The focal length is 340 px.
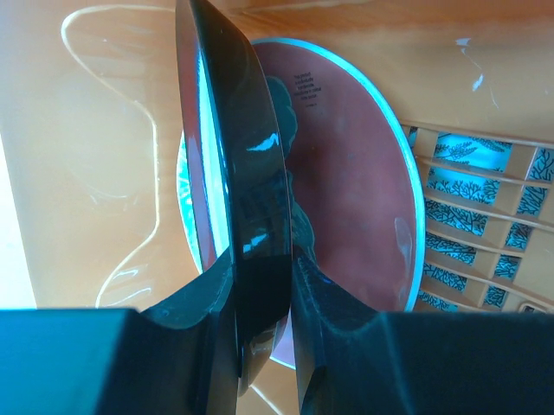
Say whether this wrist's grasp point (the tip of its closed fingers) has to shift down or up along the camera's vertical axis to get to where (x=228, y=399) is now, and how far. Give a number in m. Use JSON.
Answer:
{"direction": "down", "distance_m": 0.034}

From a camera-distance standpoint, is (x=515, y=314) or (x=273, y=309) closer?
(x=515, y=314)

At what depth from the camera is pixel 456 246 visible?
0.165m

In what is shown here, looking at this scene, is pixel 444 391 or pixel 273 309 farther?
pixel 273 309

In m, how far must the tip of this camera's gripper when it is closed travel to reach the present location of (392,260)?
0.062

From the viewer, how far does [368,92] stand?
6.01 inches

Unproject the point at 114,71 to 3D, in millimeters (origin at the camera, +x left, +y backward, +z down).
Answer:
(112, -242, -100)

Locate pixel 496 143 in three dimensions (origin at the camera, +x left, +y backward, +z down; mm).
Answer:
(-98, -146, -29)

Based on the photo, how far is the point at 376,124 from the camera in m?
0.155

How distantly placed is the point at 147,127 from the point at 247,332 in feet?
0.739

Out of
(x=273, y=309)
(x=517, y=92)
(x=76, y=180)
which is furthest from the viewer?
(x=76, y=180)

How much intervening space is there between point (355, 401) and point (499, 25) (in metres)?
0.150

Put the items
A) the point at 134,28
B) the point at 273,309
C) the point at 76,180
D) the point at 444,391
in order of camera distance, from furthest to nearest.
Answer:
1. the point at 76,180
2. the point at 134,28
3. the point at 273,309
4. the point at 444,391

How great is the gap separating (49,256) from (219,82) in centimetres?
23.7

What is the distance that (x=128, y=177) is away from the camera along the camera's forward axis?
28.5cm

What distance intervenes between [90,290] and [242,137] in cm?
25.5

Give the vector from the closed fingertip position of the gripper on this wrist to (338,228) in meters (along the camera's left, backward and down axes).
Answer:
(-0.040, -0.043, -0.008)

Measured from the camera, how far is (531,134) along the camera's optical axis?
0.135m

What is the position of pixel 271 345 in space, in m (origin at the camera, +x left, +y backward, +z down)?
(0.000, -0.119, 0.047)

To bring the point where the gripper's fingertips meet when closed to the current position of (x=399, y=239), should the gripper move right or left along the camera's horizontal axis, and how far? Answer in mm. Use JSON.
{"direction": "right", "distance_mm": 62}

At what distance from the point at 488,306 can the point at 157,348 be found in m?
0.166

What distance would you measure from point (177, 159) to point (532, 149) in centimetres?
25.8

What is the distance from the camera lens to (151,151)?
0.953 feet

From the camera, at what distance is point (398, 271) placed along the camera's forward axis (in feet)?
0.528

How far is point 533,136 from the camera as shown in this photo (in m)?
0.134

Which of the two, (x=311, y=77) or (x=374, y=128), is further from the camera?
(x=311, y=77)

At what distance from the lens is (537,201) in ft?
0.452
